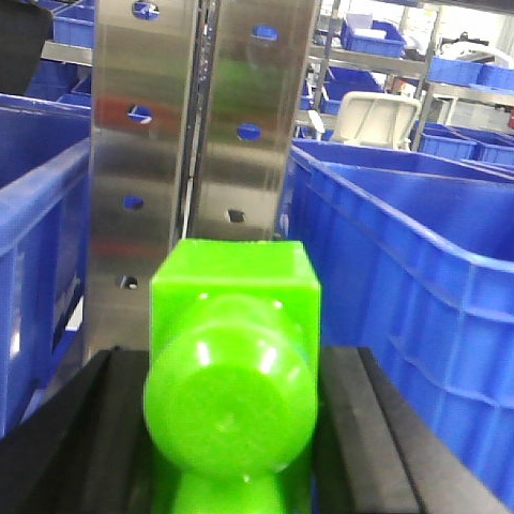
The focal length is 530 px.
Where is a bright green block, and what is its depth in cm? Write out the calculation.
Location: (230, 398)
Edge pixels: (149, 376), (316, 380)
Apparent size = sqrt((316 - 149)**2 + (380 - 376)**2) = 167 px
True size ~ 2.8 cm
Depth = focal length * true size / apparent size = 530 * 2.8 / 167 = 8.9 cm
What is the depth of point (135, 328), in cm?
31.4
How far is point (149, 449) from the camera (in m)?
0.092
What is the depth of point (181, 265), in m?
0.104
